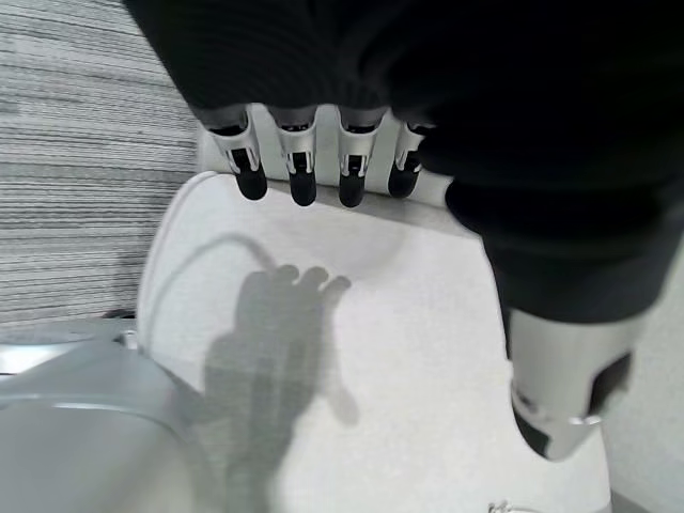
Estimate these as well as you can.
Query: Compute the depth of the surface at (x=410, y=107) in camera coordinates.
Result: 67 millimeters.
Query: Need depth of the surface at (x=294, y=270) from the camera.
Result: 283 millimeters.
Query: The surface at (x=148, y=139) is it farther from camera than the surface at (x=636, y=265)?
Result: Yes.
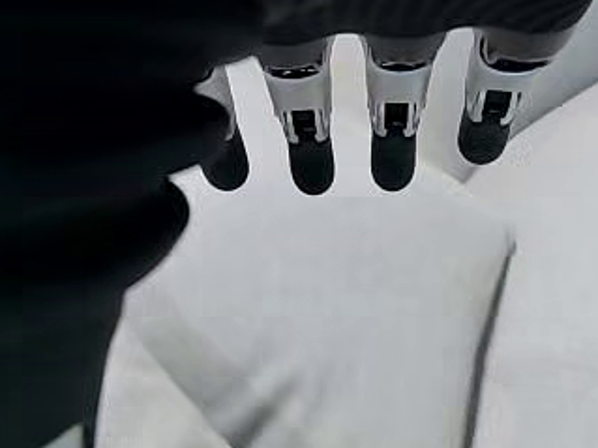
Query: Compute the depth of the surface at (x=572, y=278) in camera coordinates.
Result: 440 millimeters.
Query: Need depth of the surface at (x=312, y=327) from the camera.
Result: 306 millimeters.
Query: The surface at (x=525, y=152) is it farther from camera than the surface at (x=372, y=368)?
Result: Yes.
